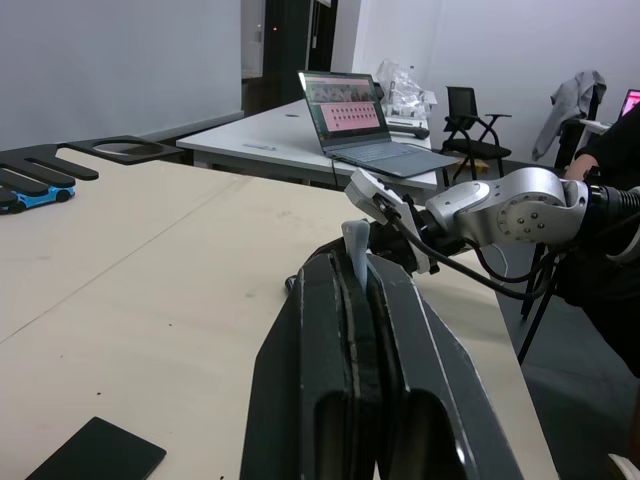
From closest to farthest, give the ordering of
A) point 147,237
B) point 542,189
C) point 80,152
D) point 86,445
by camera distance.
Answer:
point 86,445 < point 542,189 < point 147,237 < point 80,152

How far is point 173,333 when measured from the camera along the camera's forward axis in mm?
325

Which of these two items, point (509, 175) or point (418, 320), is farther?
point (509, 175)

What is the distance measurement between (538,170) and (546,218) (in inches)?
1.76

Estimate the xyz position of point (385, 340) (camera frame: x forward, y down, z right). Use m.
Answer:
(0.064, 0.017, 0.012)

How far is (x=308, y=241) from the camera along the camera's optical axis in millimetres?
505

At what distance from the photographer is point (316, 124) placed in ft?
3.38

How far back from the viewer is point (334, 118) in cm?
108.6

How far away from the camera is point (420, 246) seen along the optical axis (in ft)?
1.10

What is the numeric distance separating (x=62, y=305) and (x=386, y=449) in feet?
1.20

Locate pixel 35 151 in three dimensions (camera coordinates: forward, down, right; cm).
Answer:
(71.6, -16.5, -51.1)

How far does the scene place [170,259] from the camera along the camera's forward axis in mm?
433

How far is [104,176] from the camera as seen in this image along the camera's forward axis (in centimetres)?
66.3

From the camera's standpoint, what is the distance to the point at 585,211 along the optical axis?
1.049ft

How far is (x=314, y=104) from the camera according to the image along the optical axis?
104.8 cm

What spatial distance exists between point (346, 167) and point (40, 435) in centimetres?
82.0

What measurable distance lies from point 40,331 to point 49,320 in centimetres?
1.5

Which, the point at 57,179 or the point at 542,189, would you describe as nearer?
the point at 542,189

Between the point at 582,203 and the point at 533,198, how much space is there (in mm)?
41

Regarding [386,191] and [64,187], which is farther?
[64,187]

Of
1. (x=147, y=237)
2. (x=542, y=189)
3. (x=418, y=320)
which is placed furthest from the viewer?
(x=147, y=237)

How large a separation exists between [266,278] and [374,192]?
0.495 feet

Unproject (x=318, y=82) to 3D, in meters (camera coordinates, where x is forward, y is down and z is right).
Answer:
(1.083, -0.443, 0.022)
